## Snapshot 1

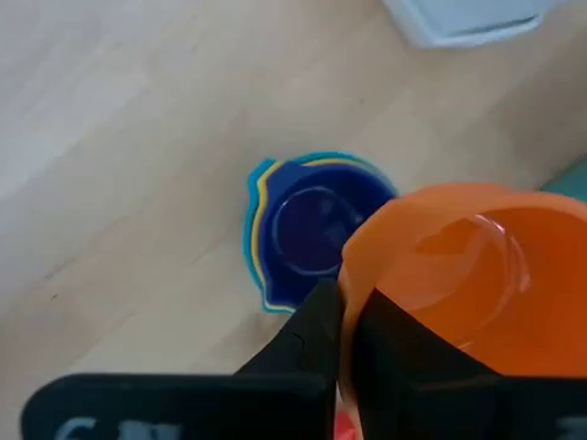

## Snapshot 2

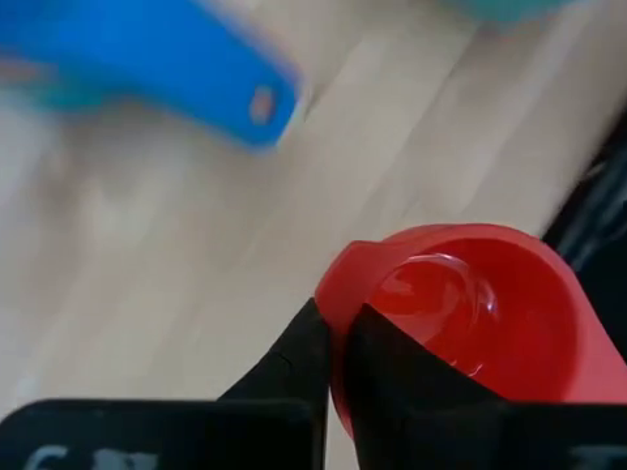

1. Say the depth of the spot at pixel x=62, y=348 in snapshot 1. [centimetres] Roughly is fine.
23 cm
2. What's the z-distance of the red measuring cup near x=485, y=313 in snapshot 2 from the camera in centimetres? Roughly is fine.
13 cm
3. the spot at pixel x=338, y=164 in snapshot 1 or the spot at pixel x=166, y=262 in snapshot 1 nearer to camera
the spot at pixel x=338, y=164 in snapshot 1
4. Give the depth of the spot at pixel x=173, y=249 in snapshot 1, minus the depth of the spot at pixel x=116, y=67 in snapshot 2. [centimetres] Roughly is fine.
11 cm
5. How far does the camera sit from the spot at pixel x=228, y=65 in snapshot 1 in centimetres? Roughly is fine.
23 cm
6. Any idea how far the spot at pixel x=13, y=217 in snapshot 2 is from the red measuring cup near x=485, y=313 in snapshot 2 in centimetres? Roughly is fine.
20 cm
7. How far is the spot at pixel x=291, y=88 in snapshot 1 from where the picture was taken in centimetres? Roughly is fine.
24 cm
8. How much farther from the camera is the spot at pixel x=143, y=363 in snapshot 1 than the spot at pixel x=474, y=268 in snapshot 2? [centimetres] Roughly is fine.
12 cm
